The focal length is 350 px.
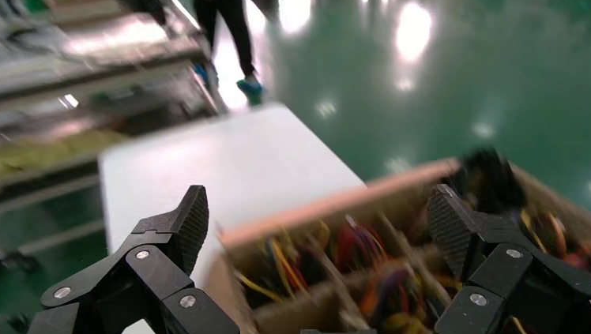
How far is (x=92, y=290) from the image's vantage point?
3.37 inches

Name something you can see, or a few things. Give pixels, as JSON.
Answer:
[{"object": "cells", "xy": [318, 213]}]

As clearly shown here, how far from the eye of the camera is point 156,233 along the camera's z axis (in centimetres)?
11.2

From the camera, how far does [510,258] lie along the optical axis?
0.095 m

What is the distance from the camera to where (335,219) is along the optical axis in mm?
410

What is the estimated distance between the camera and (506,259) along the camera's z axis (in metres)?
0.095

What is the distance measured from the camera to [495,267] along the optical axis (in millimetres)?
91

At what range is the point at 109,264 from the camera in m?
0.095
